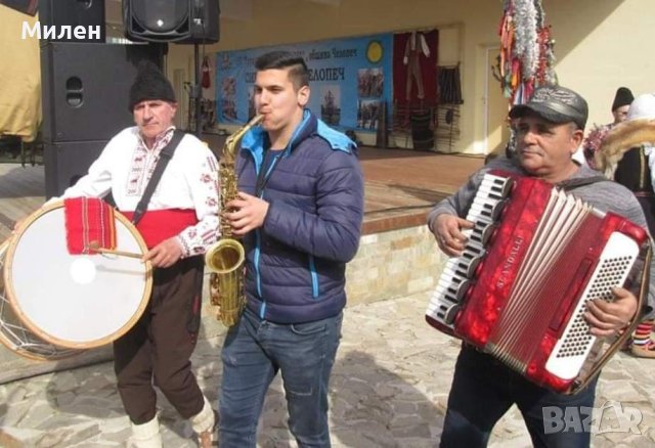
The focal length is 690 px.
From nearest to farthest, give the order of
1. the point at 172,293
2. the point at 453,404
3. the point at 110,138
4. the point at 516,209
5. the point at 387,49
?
the point at 516,209, the point at 453,404, the point at 172,293, the point at 110,138, the point at 387,49

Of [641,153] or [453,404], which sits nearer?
[453,404]

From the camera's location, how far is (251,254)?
249 centimetres

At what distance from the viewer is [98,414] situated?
12.2ft

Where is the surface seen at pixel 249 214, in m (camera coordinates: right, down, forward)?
(-0.25, -0.03, 2.22)

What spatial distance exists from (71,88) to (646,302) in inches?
138

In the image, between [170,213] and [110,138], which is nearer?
[170,213]

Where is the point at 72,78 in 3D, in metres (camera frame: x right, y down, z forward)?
(-1.57, -0.89, 4.21)

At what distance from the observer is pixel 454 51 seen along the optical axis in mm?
13406

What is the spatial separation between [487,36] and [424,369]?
9.65m

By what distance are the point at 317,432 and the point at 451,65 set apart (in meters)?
11.8

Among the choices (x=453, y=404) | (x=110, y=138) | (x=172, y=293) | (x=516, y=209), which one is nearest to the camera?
(x=516, y=209)

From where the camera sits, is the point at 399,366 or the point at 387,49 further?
the point at 387,49

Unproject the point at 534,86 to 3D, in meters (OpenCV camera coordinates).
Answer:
(1.86, -1.24, 6.18)

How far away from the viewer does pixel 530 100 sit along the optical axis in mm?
2199

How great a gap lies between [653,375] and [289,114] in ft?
11.0

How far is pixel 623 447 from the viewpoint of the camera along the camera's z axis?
11.3 ft

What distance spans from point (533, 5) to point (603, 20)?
19.9 ft

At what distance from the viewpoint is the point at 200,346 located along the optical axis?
4773 millimetres

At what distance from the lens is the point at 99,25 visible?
434 cm

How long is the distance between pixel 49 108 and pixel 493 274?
317 cm

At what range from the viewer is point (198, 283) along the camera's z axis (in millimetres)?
3072

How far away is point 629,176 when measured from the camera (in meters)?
4.41
